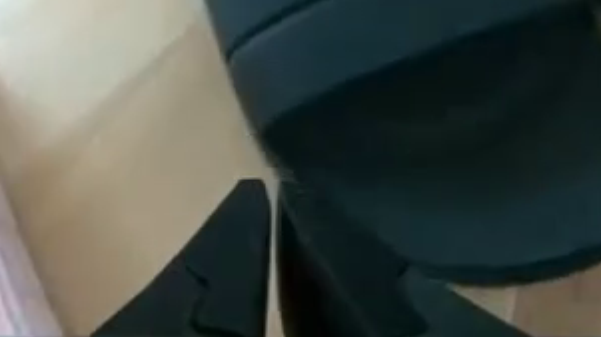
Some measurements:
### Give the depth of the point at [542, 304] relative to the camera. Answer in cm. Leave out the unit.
31.8

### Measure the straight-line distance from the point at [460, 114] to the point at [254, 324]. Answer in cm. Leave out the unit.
11.8

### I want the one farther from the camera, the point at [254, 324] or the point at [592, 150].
point at [592, 150]

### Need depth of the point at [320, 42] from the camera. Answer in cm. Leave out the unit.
15.8

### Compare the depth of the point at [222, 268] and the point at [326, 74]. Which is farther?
point at [326, 74]

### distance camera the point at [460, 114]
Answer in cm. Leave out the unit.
16.9

